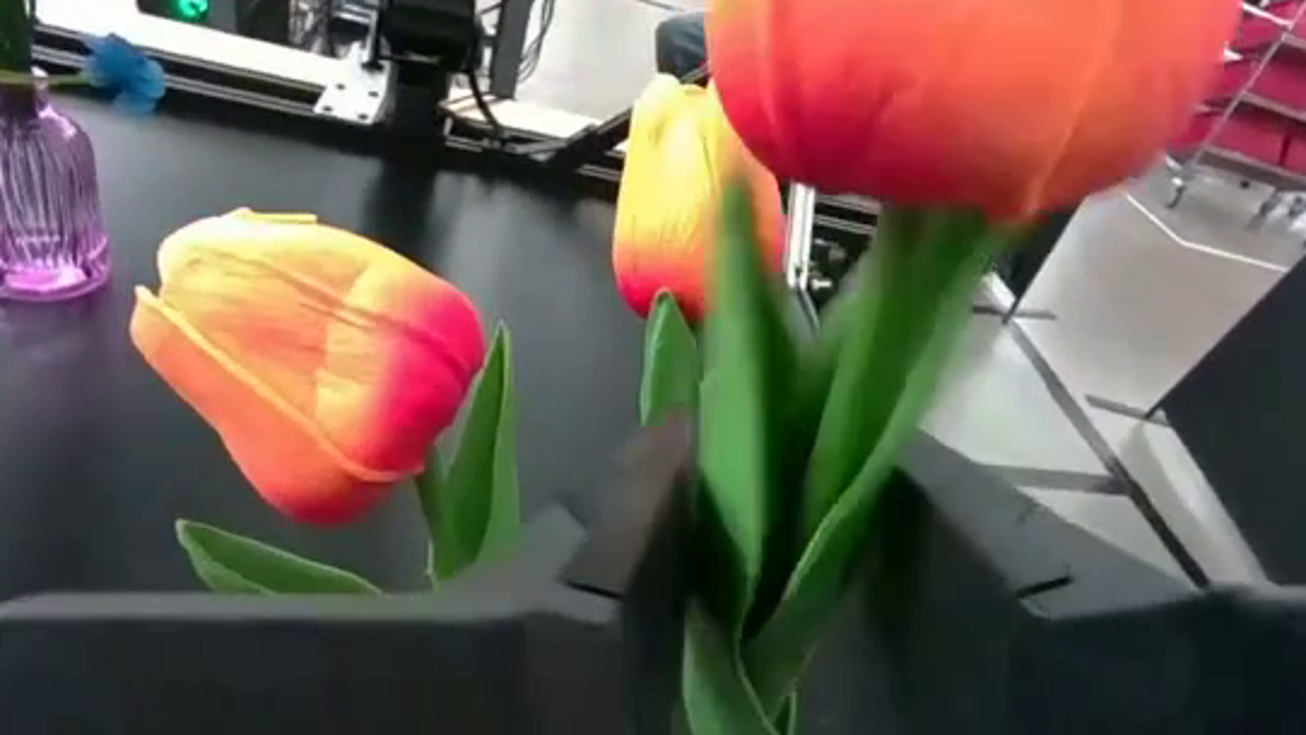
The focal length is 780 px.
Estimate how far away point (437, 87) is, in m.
0.71
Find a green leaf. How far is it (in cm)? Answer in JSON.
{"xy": [239, 565], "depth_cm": 11.4}
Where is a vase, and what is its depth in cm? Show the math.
Position in the image: (20, 145)
Edges: (11, 85), (47, 299)
Span in pixels = √((47 − 11)² + (299 − 85)²) = 217 px
Actual span ≈ 12.4 cm
Depth = focal length × actual span / span in pixels = 780 × 12.4 / 217 = 44.6 cm
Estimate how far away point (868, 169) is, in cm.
6.9
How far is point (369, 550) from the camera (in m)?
0.39
